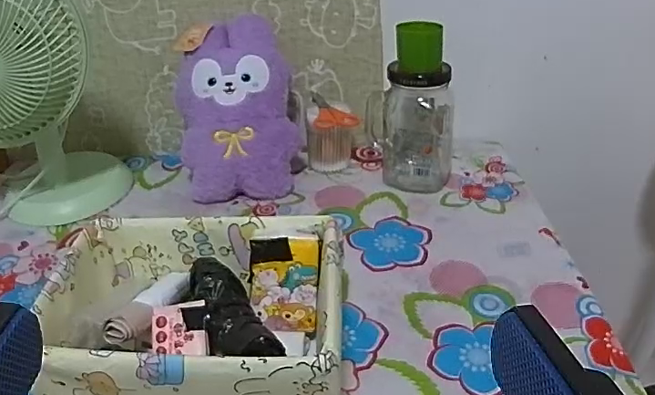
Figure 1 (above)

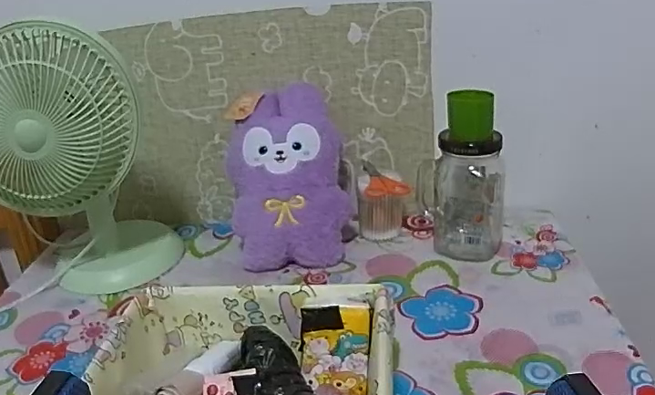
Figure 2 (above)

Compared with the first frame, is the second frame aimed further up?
Yes
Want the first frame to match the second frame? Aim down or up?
Up
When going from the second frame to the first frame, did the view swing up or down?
Down
